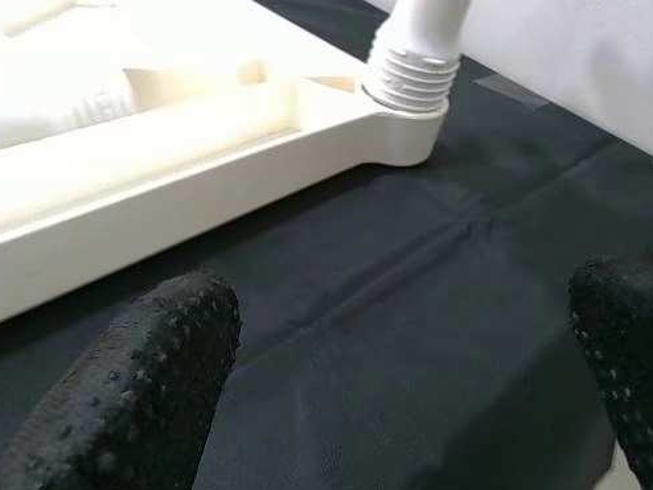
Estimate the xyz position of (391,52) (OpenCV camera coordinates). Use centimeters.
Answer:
(3.5, -10.4, 28.6)

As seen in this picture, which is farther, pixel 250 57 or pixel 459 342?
pixel 250 57

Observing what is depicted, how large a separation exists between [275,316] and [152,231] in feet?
0.203

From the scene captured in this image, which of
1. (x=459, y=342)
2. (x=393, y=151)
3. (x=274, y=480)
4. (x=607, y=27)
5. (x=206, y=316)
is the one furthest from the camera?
(x=607, y=27)

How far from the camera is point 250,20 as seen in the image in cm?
36.8

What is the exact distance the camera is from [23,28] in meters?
0.374

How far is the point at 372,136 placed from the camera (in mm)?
298

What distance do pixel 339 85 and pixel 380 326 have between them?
154 mm

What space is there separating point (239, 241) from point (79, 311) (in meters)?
0.073

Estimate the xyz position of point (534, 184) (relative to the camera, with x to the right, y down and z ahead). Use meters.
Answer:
(0.136, -0.040, 0.342)

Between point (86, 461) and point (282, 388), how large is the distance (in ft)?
0.495

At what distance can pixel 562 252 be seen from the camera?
292 mm

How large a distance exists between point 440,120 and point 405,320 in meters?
0.131

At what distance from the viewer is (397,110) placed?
293 millimetres

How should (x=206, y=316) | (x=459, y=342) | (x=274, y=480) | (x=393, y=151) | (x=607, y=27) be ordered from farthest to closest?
(x=607, y=27), (x=393, y=151), (x=459, y=342), (x=274, y=480), (x=206, y=316)

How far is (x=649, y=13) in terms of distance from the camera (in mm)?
409

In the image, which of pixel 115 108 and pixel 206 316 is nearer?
pixel 206 316

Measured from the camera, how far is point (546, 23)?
46.2 cm

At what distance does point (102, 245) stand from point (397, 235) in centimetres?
13.9

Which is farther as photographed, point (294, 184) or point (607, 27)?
point (607, 27)

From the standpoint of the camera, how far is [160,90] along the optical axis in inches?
11.72

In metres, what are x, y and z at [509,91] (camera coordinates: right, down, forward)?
(0.159, -0.134, 0.455)

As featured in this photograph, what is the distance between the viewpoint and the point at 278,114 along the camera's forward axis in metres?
0.314
